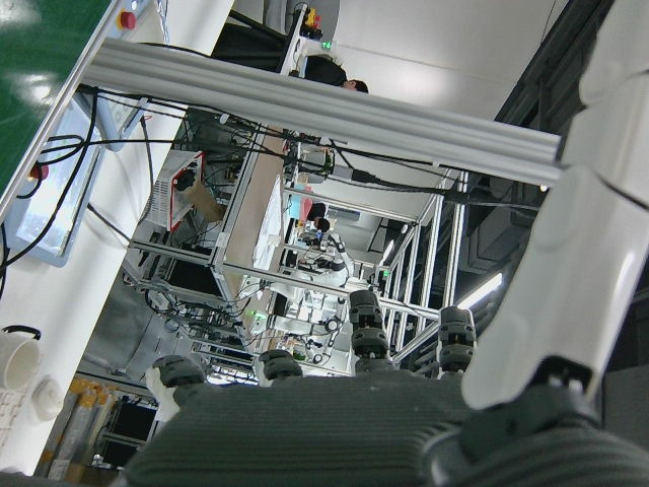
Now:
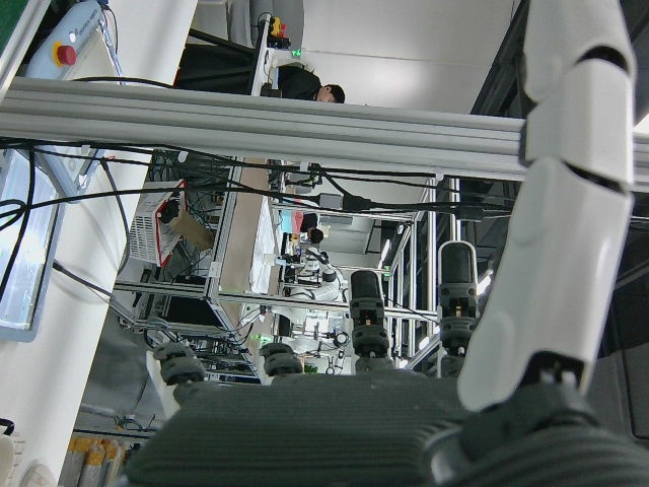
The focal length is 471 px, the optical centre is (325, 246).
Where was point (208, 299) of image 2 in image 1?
[212, 267]
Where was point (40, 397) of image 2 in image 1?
[59, 319]
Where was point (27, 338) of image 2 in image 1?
[58, 263]
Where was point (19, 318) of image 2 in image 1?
[55, 244]
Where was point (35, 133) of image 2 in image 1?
[104, 83]
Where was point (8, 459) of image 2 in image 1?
[34, 359]
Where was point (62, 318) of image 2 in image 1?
[87, 253]
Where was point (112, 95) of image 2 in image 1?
[170, 60]
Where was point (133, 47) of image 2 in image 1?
[179, 19]
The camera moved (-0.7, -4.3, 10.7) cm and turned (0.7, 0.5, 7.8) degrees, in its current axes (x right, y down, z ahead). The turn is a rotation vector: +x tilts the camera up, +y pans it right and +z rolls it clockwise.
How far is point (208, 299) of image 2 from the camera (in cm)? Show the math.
Same point in image 1: (212, 267)
Lens distortion: small
With the camera's turn undone = (212, 267) rotated by (-0.7, -0.5, -7.8) degrees = (212, 288)
Parallax in y = 288 - 299 = -11 px
Pixels from centre = 288 - 246 = 42 px
Depth = (focal length × move down - pixels from centre × move ahead) / parallax = (471 × (-4.3) - 42 × 10.7) / (-11) = (-2025.3 - 449.4) / (-11) = -2474.7 / (-11) = 225.0 cm
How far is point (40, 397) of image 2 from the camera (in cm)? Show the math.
Same point in image 1: (59, 319)
Lens distortion: small
With the camera's turn undone = (59, 319) rotated by (-0.7, -0.5, -7.8) degrees = (66, 361)
Parallax in y = 361 - 397 = -36 px
Pixels from centre = 361 - 246 = 115 px
Depth = (focal length × move down - pixels from centre × move ahead) / parallax = (471 × (-4.3) - 115 × 10.7) / (-36) = (-2025.3 - 1230.5) / (-36) = -3255.8 / (-36) = 90.4 cm
